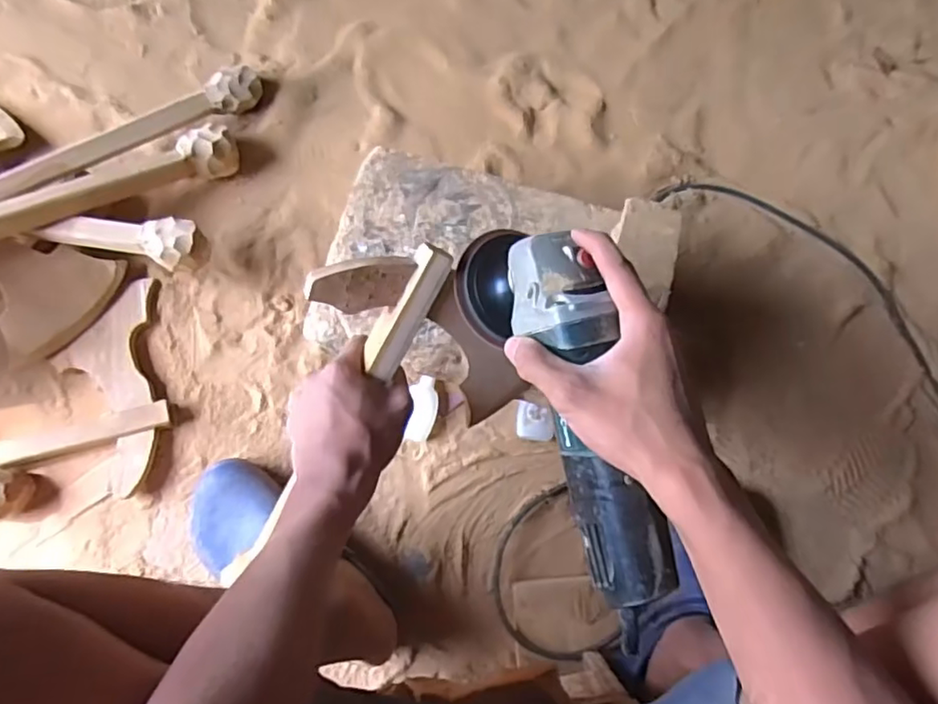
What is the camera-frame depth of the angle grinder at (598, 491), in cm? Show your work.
Opposite edges: (526, 236), (577, 658)
True size across the line of sight ≈ 28.4 cm
Size in pixels = √((577 − 526)² + (658 − 236)²) = 425 px
Focal length ≈ 610 px
Depth = focal length × true size ÷ size in pixels = 610 × 28.4 ÷ 425 = 40.8 cm
